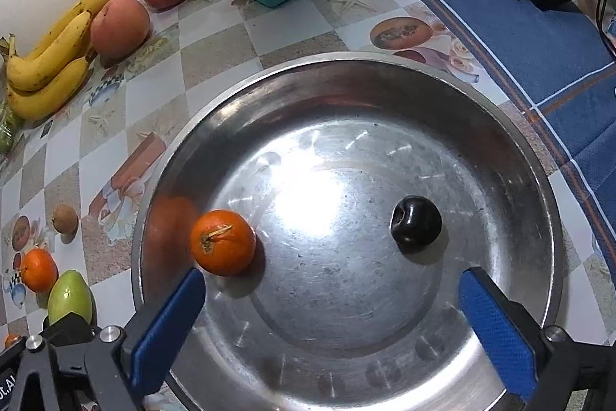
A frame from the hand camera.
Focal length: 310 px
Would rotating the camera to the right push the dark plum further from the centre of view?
no

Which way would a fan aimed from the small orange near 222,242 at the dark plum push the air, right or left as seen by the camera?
right

